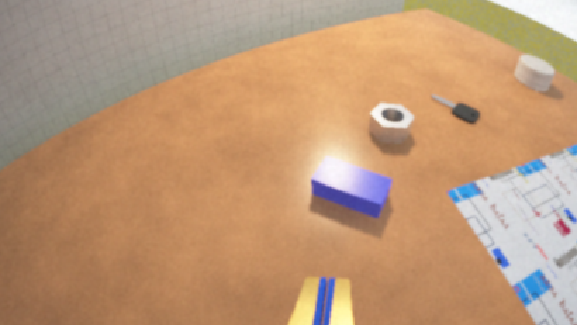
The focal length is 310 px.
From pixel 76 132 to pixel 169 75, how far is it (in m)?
0.16

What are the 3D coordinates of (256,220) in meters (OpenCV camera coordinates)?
(-0.021, 0.037, 0.200)

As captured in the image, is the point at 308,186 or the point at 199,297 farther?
the point at 308,186

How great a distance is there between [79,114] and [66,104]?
2.3cm

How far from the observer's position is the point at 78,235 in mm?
196

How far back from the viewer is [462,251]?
0.17m

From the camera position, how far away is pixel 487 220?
18.1cm

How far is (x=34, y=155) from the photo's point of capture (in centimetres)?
26.8

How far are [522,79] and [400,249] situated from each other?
0.31 metres

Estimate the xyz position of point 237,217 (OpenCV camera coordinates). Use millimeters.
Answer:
(-34, 36, 202)

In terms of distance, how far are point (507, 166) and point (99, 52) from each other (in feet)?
1.50

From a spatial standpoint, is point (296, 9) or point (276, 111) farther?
point (296, 9)

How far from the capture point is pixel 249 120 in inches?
10.84

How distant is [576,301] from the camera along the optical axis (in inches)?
4.86

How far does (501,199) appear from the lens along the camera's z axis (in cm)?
19.2

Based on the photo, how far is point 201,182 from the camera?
0.743 feet
